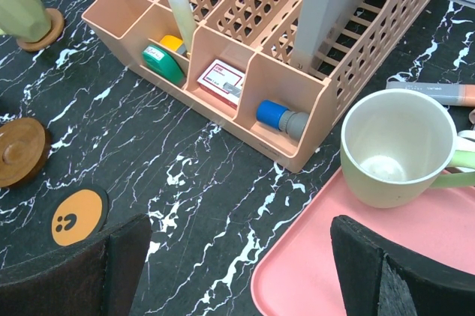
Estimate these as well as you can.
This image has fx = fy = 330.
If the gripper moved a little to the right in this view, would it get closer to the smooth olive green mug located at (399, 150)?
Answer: Yes
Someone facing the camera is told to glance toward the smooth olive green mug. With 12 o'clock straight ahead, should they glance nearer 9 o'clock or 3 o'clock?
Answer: 9 o'clock
